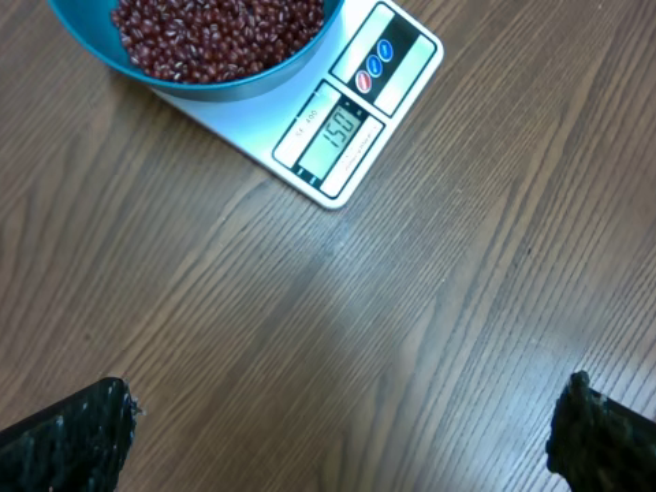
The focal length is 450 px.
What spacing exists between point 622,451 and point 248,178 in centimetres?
29.2

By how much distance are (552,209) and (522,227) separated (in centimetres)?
2.9

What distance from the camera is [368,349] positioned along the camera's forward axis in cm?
32.4

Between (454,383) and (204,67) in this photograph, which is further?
(454,383)

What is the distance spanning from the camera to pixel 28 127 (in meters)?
0.327

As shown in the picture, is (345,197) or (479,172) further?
(479,172)

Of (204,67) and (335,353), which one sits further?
(335,353)

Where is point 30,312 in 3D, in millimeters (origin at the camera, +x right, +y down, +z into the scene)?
(-208, 46, 318)

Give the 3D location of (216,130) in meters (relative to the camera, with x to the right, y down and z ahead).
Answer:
(-0.077, -0.080, 0.311)

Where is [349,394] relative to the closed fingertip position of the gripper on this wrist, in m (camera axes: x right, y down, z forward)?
(0.012, 0.074, 0.226)

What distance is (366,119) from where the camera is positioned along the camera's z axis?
31.8 cm

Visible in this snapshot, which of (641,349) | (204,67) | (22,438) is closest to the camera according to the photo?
(22,438)

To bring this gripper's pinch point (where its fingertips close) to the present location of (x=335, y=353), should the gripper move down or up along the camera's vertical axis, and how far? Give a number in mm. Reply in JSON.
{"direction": "down", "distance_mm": 44}

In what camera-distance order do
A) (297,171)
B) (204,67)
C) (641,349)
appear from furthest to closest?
(641,349)
(297,171)
(204,67)

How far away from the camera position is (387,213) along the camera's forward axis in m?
0.331

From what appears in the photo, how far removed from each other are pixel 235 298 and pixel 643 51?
0.380m

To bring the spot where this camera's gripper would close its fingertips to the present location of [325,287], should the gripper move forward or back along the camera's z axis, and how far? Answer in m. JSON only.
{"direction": "forward", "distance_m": 0.231}

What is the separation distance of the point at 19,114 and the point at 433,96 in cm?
30.4

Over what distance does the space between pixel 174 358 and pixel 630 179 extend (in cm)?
37.5

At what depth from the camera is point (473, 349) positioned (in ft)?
1.073

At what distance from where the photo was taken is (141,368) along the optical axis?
31.8 cm

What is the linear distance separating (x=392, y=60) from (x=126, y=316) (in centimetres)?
26.5

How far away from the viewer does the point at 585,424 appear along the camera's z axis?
0.082m

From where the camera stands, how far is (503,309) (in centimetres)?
33.0

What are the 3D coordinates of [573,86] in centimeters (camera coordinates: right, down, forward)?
(19.6, -12.7, 34.4)

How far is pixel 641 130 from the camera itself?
34.3 cm

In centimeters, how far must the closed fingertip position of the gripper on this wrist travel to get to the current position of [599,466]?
4.9
